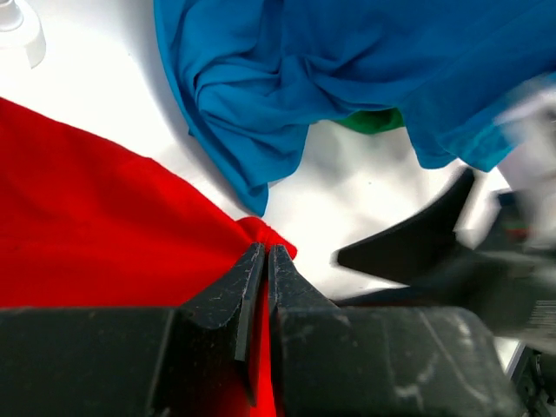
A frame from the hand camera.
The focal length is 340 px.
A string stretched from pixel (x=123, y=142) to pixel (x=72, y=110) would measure forty-five millimetres.
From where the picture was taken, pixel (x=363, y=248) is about two hundred fifty-eight millimetres away.
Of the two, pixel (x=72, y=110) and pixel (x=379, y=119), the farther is pixel (x=379, y=119).
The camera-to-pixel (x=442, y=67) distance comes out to two hundred forty-nine millimetres.
